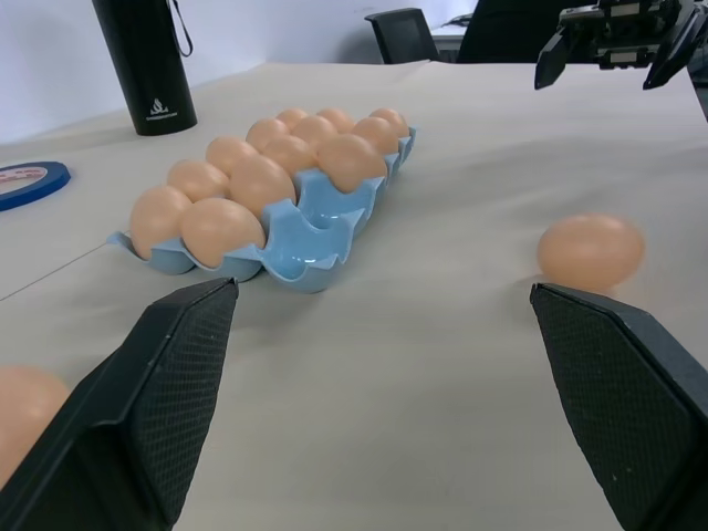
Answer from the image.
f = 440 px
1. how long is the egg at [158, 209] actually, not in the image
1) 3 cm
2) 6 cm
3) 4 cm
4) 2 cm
3
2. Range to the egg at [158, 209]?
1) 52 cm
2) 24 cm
2
